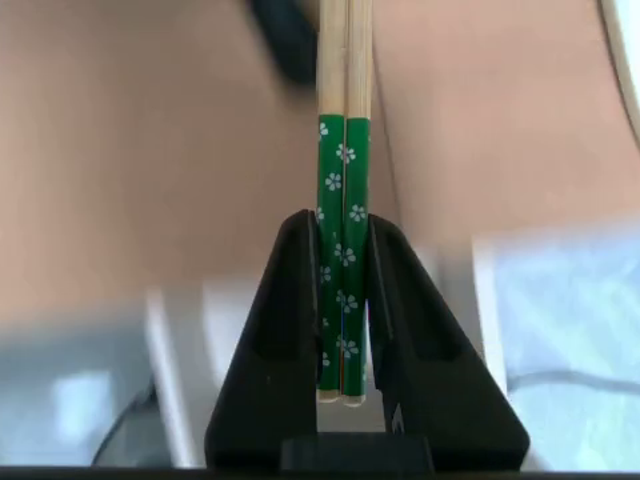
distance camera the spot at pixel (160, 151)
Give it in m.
0.175 meters
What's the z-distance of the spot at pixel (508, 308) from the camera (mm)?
983 millimeters
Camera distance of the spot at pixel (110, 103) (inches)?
6.9 inches
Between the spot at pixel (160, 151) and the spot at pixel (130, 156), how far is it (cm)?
1.3 centimeters
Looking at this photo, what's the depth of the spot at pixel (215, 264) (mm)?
177 millimeters
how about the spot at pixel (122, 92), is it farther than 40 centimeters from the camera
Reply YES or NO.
NO
